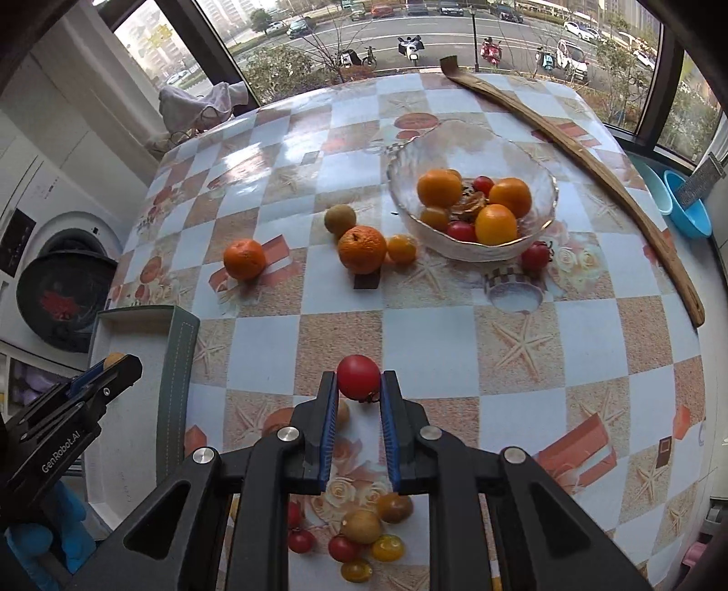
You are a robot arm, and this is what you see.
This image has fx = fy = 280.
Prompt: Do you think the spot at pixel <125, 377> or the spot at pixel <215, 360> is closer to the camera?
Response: The spot at pixel <125, 377>

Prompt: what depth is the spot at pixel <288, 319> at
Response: Around 22.0cm

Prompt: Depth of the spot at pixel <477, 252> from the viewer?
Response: Around 16.0cm

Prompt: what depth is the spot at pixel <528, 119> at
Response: Around 22.1cm

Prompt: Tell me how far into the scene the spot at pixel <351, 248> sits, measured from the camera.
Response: Around 19.5cm

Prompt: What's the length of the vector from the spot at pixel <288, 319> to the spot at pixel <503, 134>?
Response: Around 29.9cm

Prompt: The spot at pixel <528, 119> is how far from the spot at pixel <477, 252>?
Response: Around 23.2cm

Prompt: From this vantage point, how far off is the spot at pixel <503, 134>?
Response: Around 23.5cm

